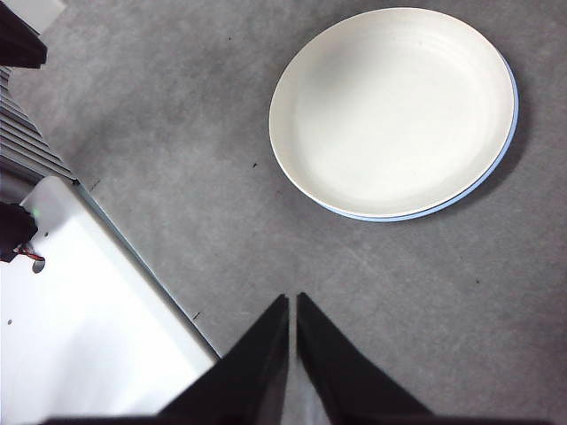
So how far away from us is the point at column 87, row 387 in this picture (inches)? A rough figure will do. 15 in
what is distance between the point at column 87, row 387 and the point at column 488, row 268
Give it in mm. 375 mm
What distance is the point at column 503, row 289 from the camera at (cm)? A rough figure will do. 29 cm
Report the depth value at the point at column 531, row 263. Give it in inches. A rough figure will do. 12 in
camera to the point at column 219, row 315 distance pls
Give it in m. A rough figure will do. 0.37 m
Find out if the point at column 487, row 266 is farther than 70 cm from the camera Nope
